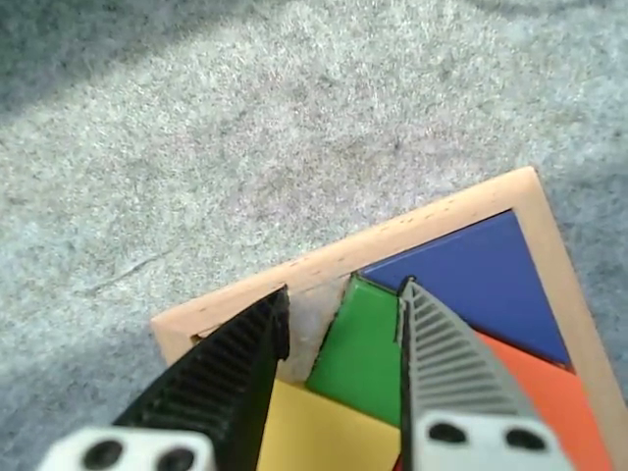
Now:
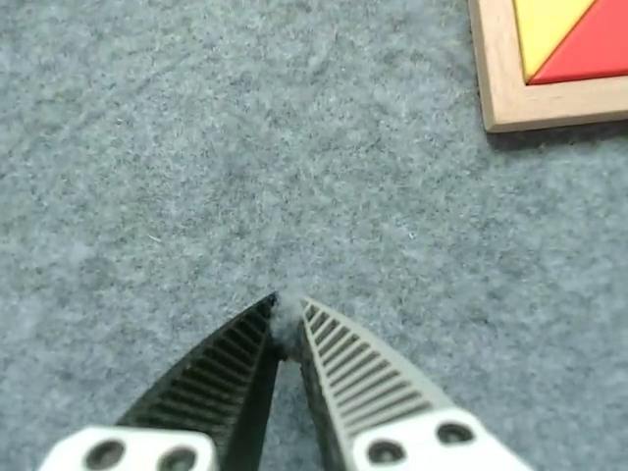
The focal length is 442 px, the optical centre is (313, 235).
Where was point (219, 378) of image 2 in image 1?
on the gripper
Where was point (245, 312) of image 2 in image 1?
on the gripper
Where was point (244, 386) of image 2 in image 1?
on the gripper
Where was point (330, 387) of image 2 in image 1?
on the gripper
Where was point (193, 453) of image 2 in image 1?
on the gripper
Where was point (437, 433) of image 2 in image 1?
on the gripper
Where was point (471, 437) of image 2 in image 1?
on the gripper
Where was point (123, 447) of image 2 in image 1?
on the gripper
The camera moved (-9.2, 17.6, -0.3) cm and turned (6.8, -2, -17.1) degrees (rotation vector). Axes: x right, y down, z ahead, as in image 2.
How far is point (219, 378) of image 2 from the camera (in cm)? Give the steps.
Match in image 1: it moves with the camera, so can't triangulate
Depth by eye ≈ 9.5 cm
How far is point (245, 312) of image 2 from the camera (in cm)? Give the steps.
Match in image 1: it moves with the camera, so can't triangulate
Depth by eye ≈ 11.6 cm
